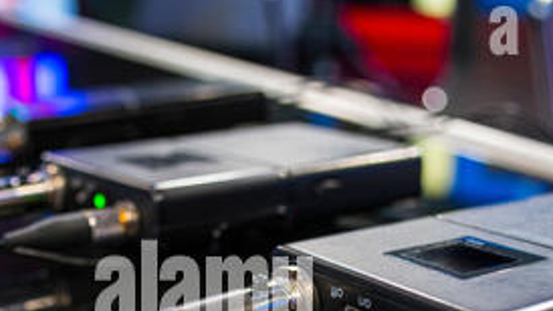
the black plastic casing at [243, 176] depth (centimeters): 40.1
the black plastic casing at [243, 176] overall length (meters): 0.105
